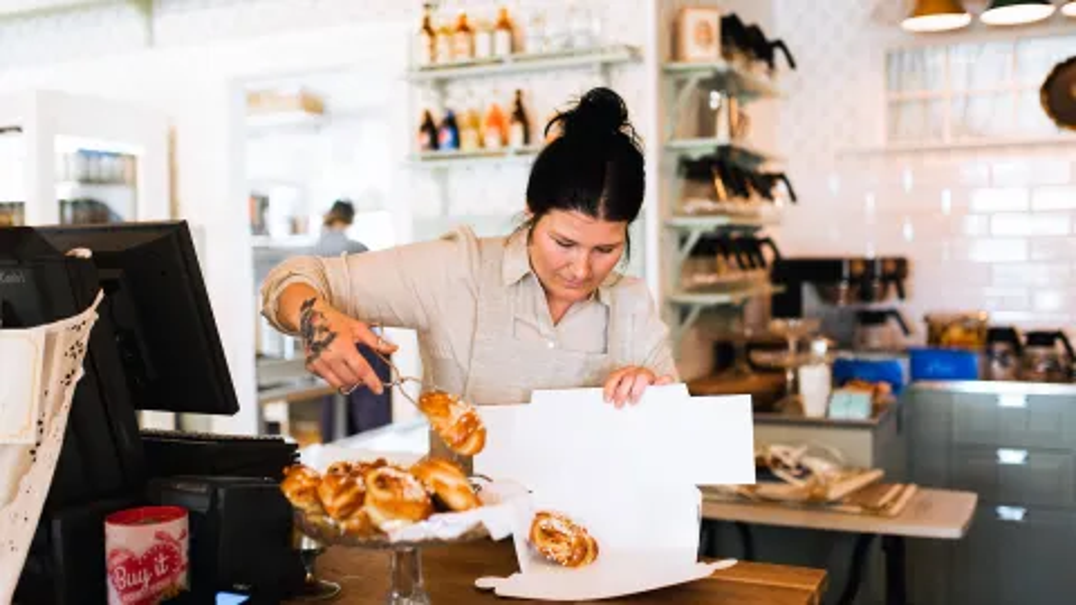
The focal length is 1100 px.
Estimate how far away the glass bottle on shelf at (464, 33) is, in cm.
436.7
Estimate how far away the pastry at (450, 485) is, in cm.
134.4
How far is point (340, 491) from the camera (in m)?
1.302
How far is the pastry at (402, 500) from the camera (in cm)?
128.0
